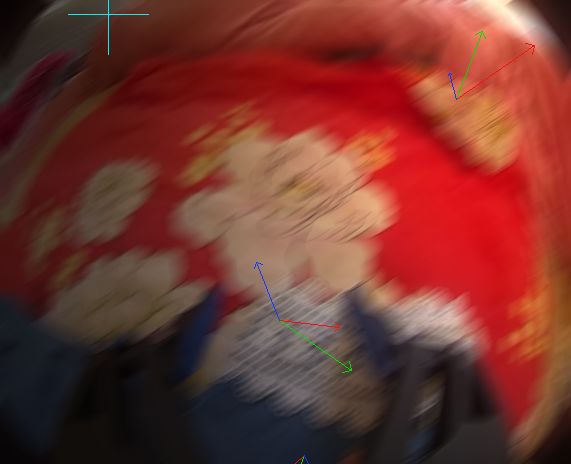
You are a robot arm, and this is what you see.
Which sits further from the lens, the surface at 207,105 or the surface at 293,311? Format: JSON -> {"result": "surface at 207,105"}
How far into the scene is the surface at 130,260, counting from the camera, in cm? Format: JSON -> {"result_cm": 13.7}
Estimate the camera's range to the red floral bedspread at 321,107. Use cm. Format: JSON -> {"result_cm": 23.5}
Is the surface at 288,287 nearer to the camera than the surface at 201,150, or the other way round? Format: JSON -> {"result": "surface at 288,287"}
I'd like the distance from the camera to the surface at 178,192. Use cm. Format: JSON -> {"result_cm": 16.9}
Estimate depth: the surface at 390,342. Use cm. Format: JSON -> {"result_cm": 7.1}
